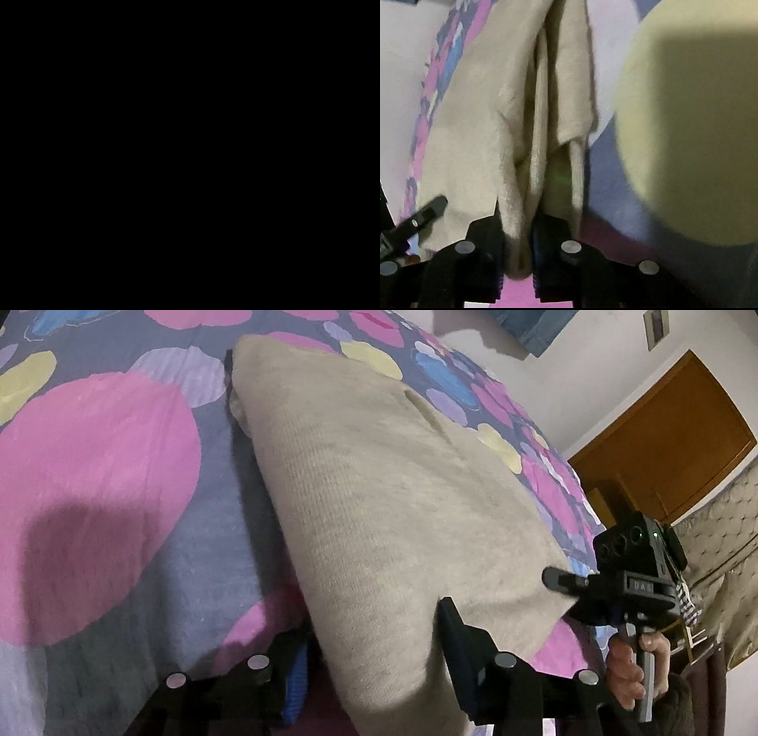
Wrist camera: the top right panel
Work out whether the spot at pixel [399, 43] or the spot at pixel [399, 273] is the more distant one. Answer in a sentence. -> The spot at pixel [399, 43] lies farther out.
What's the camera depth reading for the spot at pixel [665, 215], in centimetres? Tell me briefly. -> Depth: 8.6 cm.
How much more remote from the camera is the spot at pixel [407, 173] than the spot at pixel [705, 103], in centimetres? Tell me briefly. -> By about 88.6 cm.
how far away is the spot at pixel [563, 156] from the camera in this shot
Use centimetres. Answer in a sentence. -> Its depth is about 13.4 cm.
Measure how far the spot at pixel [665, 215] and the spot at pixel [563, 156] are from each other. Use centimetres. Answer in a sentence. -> That's roughly 6.6 cm.
